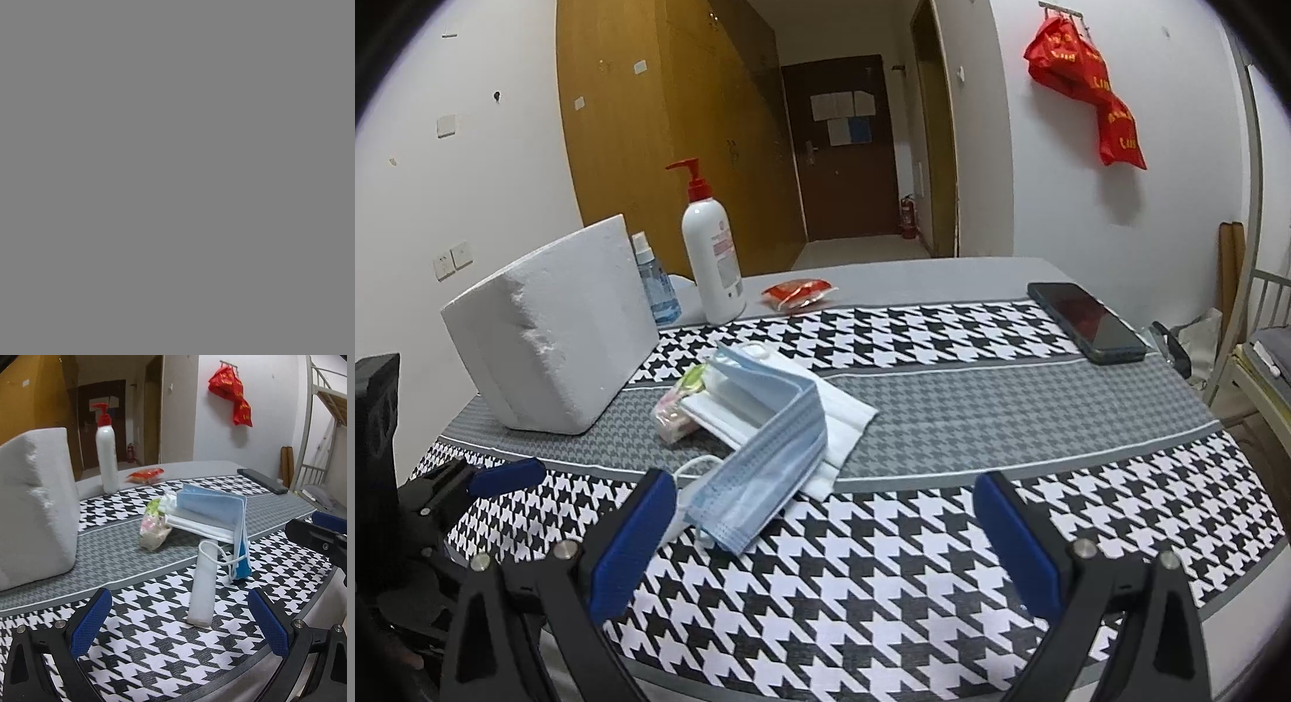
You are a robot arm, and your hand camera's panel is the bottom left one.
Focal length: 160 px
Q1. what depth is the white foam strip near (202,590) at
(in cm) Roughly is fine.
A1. 14 cm.

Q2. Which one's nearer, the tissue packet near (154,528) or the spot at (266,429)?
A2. The tissue packet near (154,528).

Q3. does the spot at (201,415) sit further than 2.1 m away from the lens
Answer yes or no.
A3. No.

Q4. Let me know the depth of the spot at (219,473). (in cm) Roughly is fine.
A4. 45 cm.

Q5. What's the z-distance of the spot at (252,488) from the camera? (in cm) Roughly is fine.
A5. 38 cm.

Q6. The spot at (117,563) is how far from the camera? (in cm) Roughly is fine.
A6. 18 cm.

